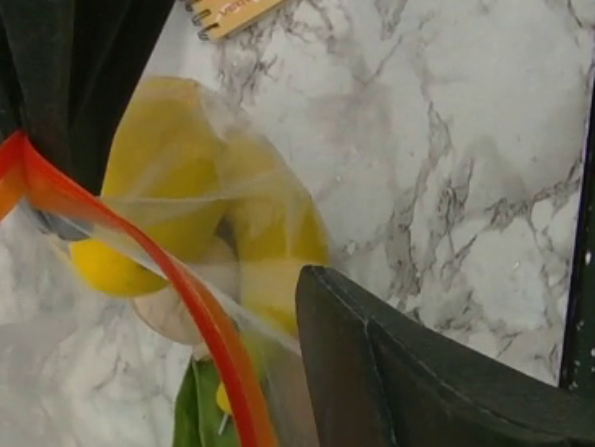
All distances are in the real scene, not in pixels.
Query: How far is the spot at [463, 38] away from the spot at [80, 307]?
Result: Roughly 28 cm.
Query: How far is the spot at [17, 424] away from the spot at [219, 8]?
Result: Roughly 30 cm.
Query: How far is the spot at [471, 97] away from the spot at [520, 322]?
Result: Roughly 13 cm.
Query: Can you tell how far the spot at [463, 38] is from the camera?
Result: Roughly 44 cm from the viewpoint.
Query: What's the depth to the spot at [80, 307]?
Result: Approximately 43 cm.
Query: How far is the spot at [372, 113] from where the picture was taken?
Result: About 44 cm.
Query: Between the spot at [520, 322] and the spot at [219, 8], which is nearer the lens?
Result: The spot at [520, 322], by the look of it.
